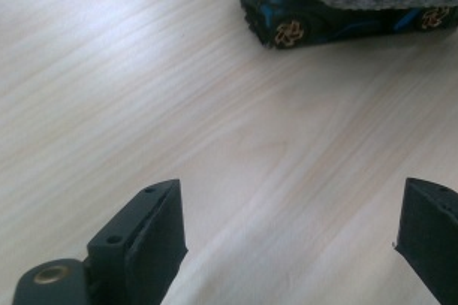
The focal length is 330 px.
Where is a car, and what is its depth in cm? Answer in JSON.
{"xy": [292, 24], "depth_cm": 17.8}
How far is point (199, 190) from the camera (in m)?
0.150
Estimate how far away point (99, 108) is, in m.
0.170
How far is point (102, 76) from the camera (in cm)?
18.0
